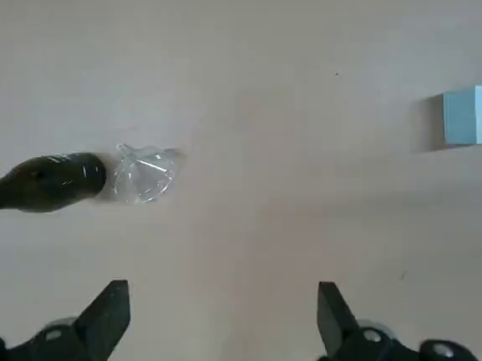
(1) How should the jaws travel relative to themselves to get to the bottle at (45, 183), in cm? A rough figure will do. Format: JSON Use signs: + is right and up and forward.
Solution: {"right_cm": -28, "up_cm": 1, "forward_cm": 30}
